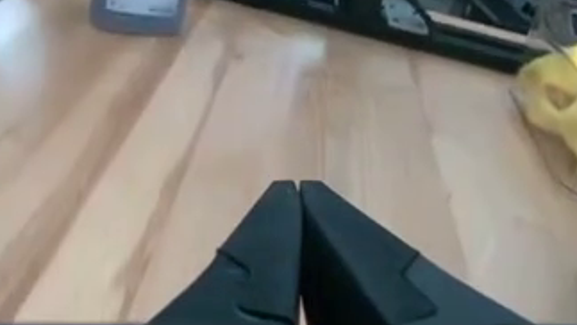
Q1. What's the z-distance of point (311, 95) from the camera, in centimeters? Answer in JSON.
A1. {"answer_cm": 51.7}

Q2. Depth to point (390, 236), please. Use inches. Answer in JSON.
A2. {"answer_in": 3.3}

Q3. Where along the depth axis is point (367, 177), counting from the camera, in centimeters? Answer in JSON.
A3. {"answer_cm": 42.9}

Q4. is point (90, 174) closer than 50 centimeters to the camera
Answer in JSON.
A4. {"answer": true}

